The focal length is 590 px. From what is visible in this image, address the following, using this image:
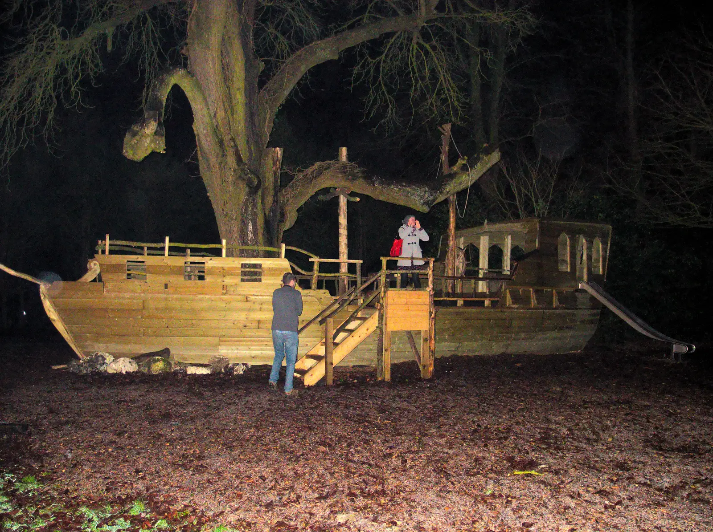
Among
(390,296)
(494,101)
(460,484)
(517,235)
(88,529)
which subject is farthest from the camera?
(494,101)

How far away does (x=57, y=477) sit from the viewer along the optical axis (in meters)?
5.38

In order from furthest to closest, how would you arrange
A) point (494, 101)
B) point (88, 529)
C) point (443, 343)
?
point (494, 101) > point (443, 343) > point (88, 529)

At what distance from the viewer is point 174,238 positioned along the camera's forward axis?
34344 millimetres

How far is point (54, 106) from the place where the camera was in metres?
12.5

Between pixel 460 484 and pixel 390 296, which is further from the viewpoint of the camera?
pixel 390 296

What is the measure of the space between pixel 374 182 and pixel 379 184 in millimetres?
100

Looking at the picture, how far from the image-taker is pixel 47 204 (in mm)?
32594

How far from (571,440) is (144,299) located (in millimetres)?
7442

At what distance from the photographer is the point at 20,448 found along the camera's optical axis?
6.19m

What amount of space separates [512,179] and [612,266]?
21.1ft

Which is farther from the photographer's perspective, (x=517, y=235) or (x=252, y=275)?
(x=517, y=235)

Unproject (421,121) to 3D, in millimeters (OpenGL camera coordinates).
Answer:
(2644, 5866, -23828)

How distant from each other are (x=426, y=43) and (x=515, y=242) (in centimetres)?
542

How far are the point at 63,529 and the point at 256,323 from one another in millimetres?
6430

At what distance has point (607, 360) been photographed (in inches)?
527

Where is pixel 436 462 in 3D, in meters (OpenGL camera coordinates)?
(0.81, -1.98, -5.94)

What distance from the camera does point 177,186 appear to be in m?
34.3

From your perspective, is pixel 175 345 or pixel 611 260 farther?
pixel 611 260

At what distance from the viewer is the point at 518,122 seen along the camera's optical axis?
80.3ft

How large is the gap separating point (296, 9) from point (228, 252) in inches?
239

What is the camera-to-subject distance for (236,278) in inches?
421

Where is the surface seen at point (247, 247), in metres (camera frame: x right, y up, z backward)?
(-2.02, 0.35, -10.87)
